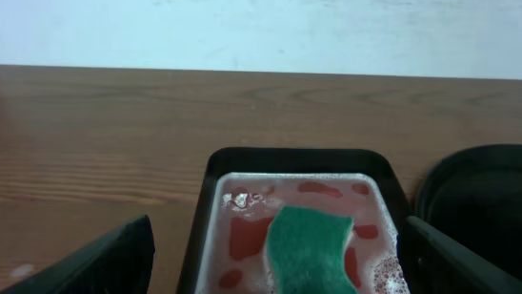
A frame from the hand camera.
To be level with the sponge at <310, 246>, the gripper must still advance 10.4 centimetres.
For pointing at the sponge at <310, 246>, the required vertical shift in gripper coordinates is down.
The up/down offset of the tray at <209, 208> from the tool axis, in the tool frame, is 13.0 centimetres down.
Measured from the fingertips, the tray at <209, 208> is 21.3 centimetres away.
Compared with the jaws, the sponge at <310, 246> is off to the right.
